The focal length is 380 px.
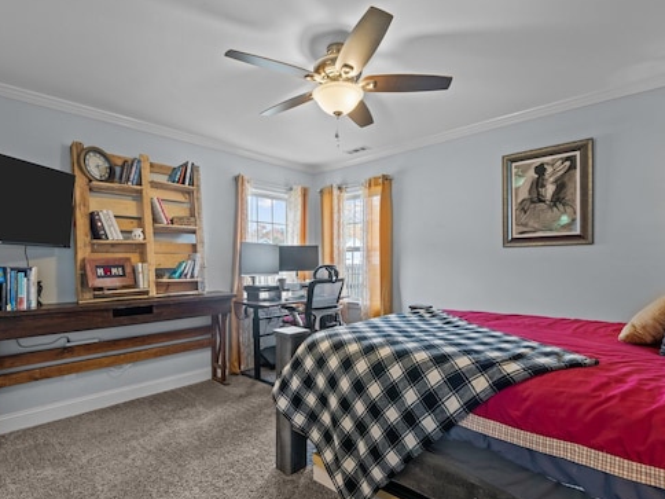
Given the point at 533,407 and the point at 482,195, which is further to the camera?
the point at 482,195

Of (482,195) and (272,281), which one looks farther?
(272,281)

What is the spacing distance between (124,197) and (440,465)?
3.16 meters

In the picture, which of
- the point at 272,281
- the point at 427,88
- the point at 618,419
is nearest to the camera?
the point at 618,419

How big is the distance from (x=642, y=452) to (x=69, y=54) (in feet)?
10.6

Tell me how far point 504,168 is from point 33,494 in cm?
387

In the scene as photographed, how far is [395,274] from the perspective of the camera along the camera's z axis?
13.7 feet

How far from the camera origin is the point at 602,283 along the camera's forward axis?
2808 millimetres

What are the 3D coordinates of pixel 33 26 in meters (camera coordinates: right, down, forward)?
(-1.57, -1.16, 2.04)

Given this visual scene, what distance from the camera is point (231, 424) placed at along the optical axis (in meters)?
2.68

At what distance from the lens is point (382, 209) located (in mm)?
4165

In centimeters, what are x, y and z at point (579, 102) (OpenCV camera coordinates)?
(189, -112, 293)

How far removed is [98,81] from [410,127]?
8.17 feet

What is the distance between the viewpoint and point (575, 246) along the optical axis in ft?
9.66

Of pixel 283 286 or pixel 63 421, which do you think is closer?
pixel 63 421

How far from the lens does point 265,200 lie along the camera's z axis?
14.8 feet

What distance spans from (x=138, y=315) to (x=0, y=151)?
1.47m

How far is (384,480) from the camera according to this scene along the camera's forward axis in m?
1.47

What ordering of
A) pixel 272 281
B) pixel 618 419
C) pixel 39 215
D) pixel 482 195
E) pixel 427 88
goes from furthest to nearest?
pixel 272 281
pixel 482 195
pixel 39 215
pixel 427 88
pixel 618 419

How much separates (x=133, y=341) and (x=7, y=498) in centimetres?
143

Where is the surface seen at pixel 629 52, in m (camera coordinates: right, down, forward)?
(1.77, -1.17, 2.29)

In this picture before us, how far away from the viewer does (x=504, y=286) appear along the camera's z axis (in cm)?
331

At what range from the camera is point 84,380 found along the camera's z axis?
2998mm
